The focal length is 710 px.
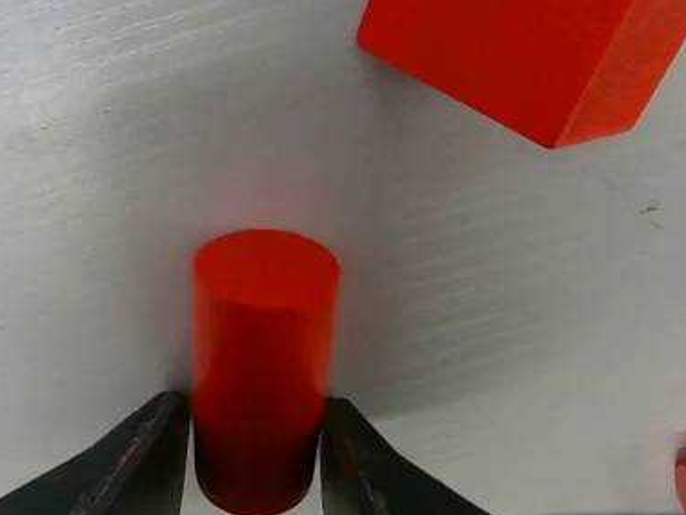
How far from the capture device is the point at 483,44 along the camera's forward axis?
0.10 meters

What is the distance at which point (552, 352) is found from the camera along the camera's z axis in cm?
14.6

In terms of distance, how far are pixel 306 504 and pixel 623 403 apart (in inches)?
2.92

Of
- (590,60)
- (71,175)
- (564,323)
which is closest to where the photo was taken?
(590,60)

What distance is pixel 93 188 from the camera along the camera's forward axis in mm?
117

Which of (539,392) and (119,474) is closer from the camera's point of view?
(119,474)

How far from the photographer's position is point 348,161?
119 mm

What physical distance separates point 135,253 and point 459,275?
2.31 inches

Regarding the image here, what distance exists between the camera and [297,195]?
122 mm

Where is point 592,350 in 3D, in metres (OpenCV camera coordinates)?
(0.050, 0.019, 0.146)

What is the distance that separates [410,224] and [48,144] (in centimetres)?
6.2

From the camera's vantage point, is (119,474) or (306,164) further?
(306,164)

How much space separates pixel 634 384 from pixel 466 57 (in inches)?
3.43

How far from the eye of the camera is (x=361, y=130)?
117 mm

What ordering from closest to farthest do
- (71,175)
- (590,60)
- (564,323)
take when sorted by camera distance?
(590,60) < (71,175) < (564,323)

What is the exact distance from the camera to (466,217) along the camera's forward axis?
127 millimetres

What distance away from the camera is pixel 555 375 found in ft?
0.49

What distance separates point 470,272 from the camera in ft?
0.44

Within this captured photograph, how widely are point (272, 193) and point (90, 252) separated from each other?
3.4 cm

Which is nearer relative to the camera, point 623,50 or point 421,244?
point 623,50

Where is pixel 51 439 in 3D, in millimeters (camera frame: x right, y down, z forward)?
(-63, 39, 145)

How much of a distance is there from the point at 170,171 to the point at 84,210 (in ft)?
0.05

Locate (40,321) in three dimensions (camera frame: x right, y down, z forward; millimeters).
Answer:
(-57, 12, 129)
